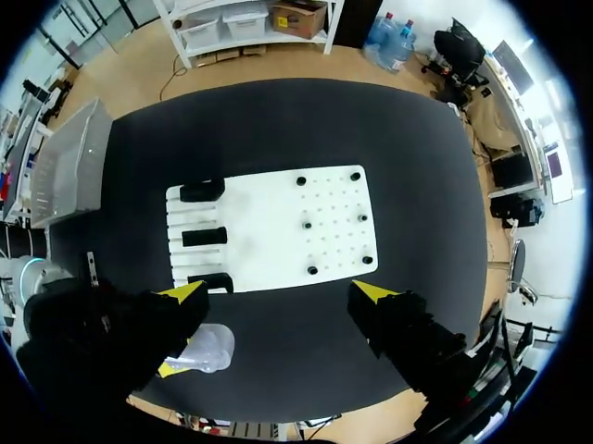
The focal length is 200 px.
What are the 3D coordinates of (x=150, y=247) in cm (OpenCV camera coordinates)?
(-20.9, 4.9, 25.0)

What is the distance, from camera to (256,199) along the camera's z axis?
0.852 ft

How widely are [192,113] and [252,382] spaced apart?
470mm

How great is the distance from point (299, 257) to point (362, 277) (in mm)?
100

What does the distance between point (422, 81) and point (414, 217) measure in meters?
1.996

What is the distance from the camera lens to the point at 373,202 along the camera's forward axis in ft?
0.895

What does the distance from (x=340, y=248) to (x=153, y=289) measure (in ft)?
0.955

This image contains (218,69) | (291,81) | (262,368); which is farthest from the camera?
(218,69)

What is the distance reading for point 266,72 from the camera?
1.138 metres

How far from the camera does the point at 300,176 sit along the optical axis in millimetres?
266

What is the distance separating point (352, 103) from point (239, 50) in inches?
59.10

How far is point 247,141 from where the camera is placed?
275 mm

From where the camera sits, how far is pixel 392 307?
6.4cm

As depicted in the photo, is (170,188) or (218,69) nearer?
(170,188)

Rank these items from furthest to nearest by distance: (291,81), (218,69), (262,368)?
(218,69) → (291,81) → (262,368)

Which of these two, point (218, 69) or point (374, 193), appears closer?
point (374, 193)

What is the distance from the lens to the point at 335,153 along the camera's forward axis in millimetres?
279

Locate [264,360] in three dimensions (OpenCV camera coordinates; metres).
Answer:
(-0.032, 0.223, 0.240)

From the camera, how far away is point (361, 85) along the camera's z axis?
0.299m

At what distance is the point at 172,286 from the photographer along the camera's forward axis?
24.4cm

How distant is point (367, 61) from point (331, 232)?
1.788 m

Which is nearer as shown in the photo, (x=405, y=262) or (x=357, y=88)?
(x=405, y=262)

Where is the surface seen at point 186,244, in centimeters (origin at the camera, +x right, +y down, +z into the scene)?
(-12.5, 3.7, 22.5)
